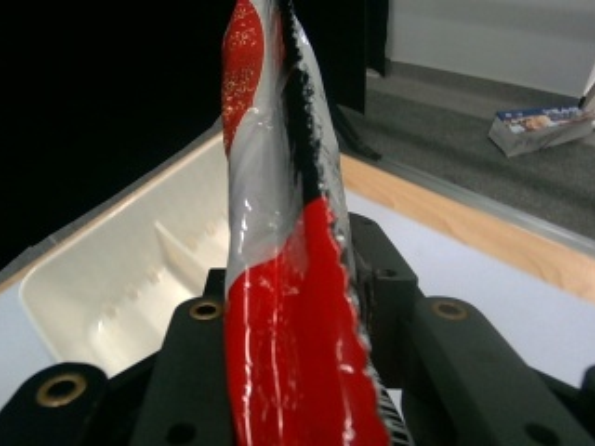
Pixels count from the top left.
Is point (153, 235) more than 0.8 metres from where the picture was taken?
no
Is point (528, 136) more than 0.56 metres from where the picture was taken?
yes
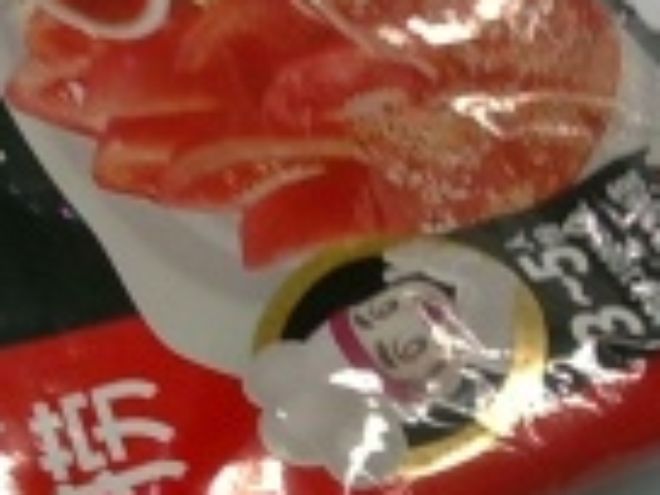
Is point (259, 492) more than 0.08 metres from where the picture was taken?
yes
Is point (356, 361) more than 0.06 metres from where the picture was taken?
yes
